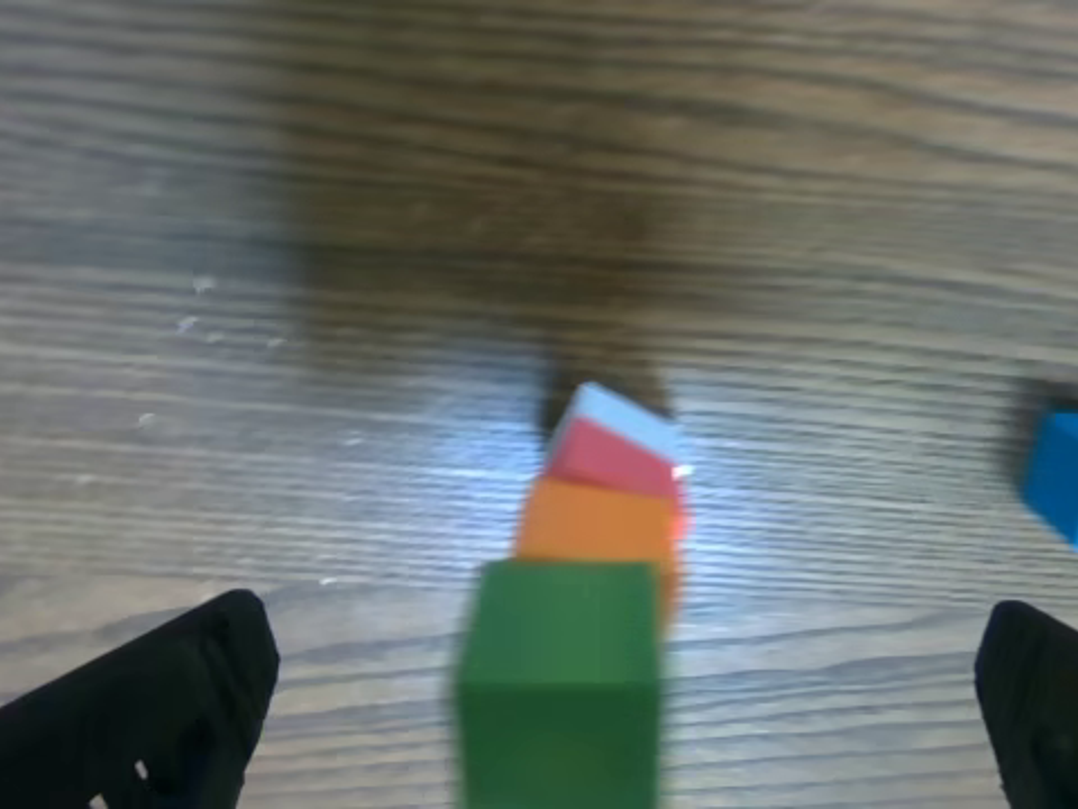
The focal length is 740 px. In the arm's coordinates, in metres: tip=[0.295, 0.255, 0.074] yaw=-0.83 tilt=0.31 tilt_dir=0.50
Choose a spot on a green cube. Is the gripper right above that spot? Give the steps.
Green cube: at (560, 677)
Where the gripper would land: (628, 630)
Gap right in the image ≈ -0.008 m
Gap up in the image ≈ 0.002 m
Image right, in the arm's axes = (cos(yaw), sin(yaw)) = (cos(-0.83), sin(-0.83)) = (0.675, -0.738)
Image up, in the arm's axes = (-sin(yaw), cos(yaw)) = (0.738, 0.675)
Move = gap right * image right + gap up * image up = -0.008 * (0.675, -0.738) + 0.002 * (0.738, 0.675) = (-0.004, 0.007) m
New position = tip + move = (0.295, 0.255) + (-0.004, 0.007) = (0.291, 0.262) m
Length of the move = sqrt((-0.004)^2 + 0.007^2) = 0.008 m
Lined up (within 0.02 m)? 0.008 < 0.02, so yes
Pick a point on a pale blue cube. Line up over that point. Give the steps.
Pale blue cube: at (625, 416)
Where the gripper would land: (628, 630)
Gap right in the image ≈ 0.000 m
Gap up in the image ≈ 0.006 m
Image right, in the arm's axes = (cos(yaw), sin(yaw)) = (cos(-0.83), sin(-0.83)) = (0.675, -0.738)
Image up, in the arm's axes = (-sin(yaw), cos(yaw)) = (0.738, 0.675)
Move = gap right * image right + gap up * image up = 0.000 * (0.675, -0.738) + 0.006 * (0.738, 0.675) = (0.004, 0.004) m
New position = tip + move = (0.295, 0.255) + (0.004, 0.004) = (0.299, 0.259) m
Length of the move = sqrt(0.004^2 + 0.004^2) = 0.006 m
Lined up already (within 0.02 m)? 0.006 < 0.02, so yes
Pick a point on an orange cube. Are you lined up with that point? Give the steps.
Orange cube: at (605, 522)
Where the gripper would land: (628, 630)
Gap right in the image ≈ -0.004 m
Gap up in the image ≈ 0.003 m
Image right, in the arm's axes = (cos(yaw), sin(yaw)) = (cos(-0.83), sin(-0.83)) = (0.675, -0.738)
Image up, in the arm's axes = (-sin(yaw), cos(yaw)) = (0.738, 0.675)
Move = gap right * image right + gap up * image up = -0.004 * (0.675, -0.738) + 0.003 * (0.738, 0.675) = (0.000, 0.005) m
New position = tip + move = (0.295, 0.255) + (0.000, 0.005) = (0.295, 0.260) m
Length of the move = sqrt(0.000^2 + 0.005^2) = 0.005 m
Lined up (within 0.02 m)? 0.005 < 0.02, so yes
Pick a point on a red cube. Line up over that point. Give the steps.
Red cube: at (614, 459)
Where the gripper would land: (628, 630)
Gap right in the image ≈ -0.002 m
Gap up in the image ≈ 0.006 m
Image right, in the arm's axes = (cos(yaw), sin(yaw)) = (cos(-0.83), sin(-0.83)) = (0.675, -0.738)
Image up, in the arm's axes = (-sin(yaw), cos(yaw)) = (0.738, 0.675)
Move = gap right * image right + gap up * image up = -0.002 * (0.675, -0.738) + 0.006 * (0.738, 0.675) = (0.003, 0.006) m
New position = tip + move = (0.295, 0.255) + (0.003, 0.006) = (0.298, 0.261) m
Length of the move = sqrt(0.003^2 + 0.006^2) = 0.007 m
Lined up already (within 0.02 m)? 0.007 < 0.02, so yes
